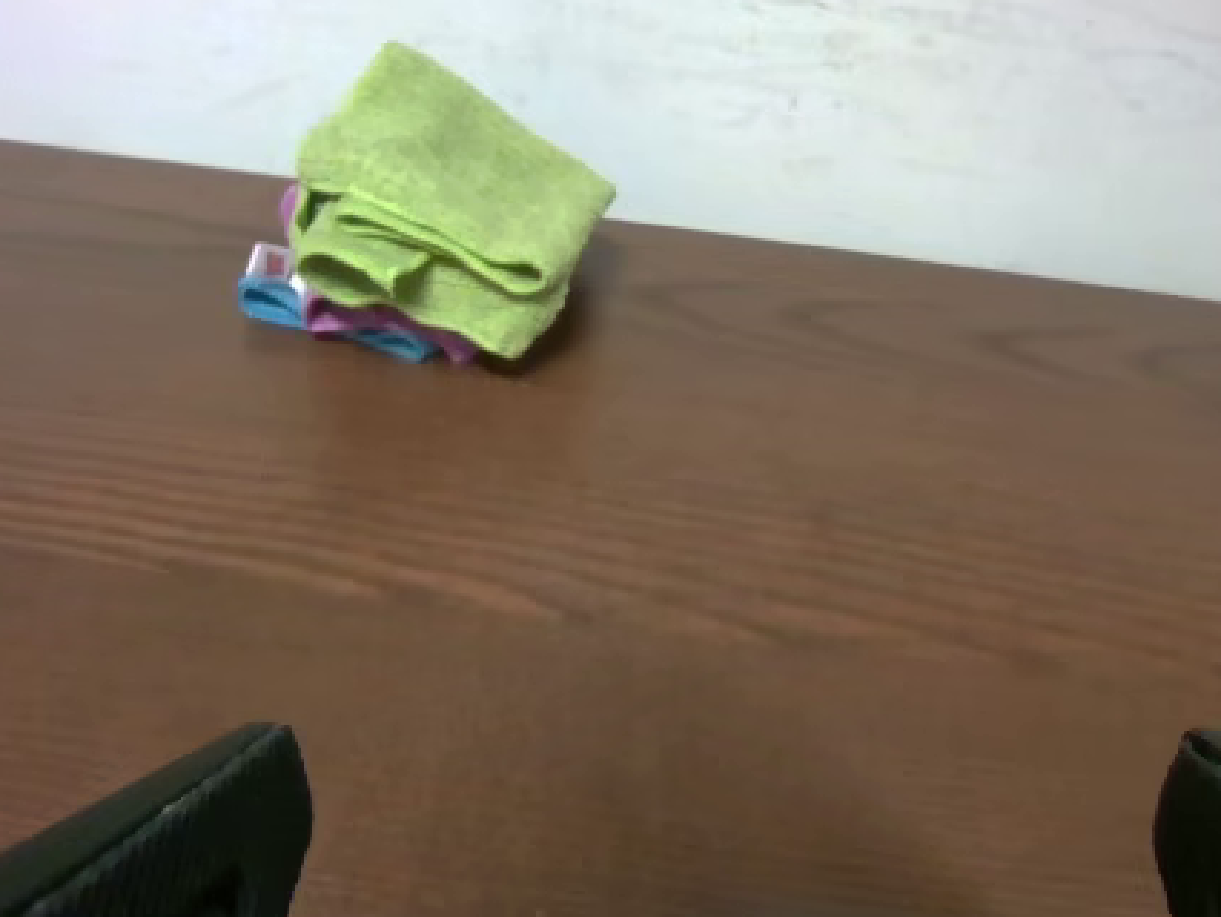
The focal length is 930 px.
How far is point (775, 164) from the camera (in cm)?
61.5
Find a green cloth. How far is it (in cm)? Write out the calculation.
Position in the image: (448, 213)
Endpoints: (304, 140), (568, 272)
Apparent span = sqrt((568 - 304)^2 + (272 - 140)^2) = 295 px
True span: about 13.0 cm
Depth = focal length * true span / apparent span = 930 * 13.0 / 295 = 41.0 cm
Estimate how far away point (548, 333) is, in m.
0.483
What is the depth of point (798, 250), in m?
0.607
